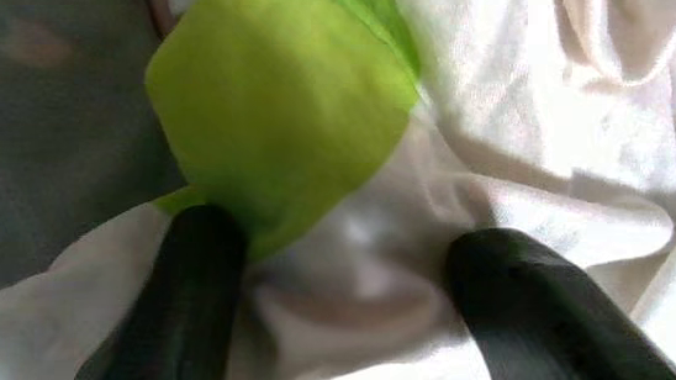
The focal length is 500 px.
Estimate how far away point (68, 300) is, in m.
0.093
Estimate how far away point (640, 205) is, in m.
0.104
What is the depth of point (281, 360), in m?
0.091
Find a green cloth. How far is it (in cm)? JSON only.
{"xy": [274, 99], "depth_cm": 9.2}
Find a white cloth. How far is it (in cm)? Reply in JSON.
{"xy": [410, 347], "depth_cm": 9.2}
